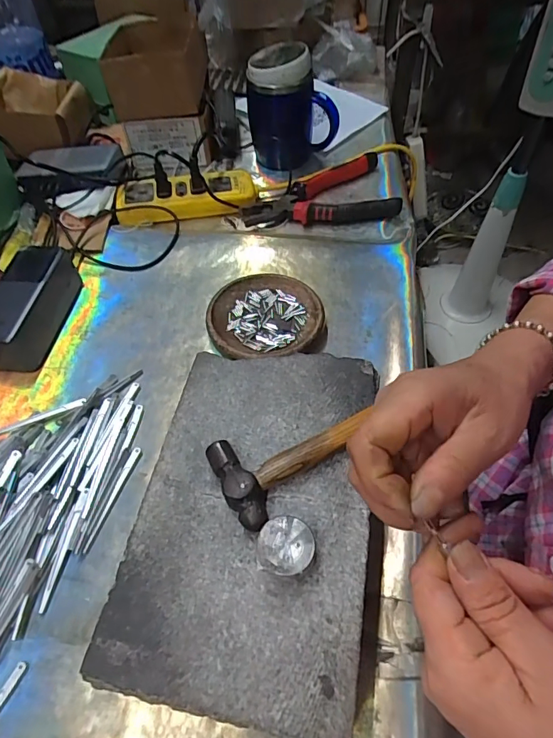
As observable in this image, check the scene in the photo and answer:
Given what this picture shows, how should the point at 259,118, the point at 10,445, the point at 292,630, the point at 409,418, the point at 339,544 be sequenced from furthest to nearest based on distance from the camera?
1. the point at 259,118
2. the point at 10,445
3. the point at 339,544
4. the point at 292,630
5. the point at 409,418

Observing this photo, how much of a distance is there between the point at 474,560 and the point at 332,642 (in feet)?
0.346

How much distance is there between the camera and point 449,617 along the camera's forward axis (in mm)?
199

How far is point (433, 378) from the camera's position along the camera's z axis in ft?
0.768

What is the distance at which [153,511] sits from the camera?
12.14 inches

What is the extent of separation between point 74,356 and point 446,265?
1.026m

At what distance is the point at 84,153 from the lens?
23.94 inches

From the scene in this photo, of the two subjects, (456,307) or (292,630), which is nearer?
(292,630)

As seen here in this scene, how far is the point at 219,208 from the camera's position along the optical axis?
1.892 ft

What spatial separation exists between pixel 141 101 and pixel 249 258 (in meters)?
0.267

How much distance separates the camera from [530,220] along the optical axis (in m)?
1.261

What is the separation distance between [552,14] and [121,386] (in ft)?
2.451

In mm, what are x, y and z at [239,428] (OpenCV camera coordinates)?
(-28, 44, 342)

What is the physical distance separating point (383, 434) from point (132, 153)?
0.569 m

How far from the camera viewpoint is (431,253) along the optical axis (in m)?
1.197

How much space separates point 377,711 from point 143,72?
657mm

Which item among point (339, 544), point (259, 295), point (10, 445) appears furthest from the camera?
point (259, 295)

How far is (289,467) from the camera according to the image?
305 millimetres

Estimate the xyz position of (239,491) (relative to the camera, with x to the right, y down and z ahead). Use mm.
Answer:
(-23, 78, 293)

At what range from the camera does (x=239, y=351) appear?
1.426 ft

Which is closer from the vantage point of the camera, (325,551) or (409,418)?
(409,418)

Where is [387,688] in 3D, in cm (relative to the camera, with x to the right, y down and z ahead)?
(7.1, 20.3, 29.1)

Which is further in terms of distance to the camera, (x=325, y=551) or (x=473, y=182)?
(x=473, y=182)
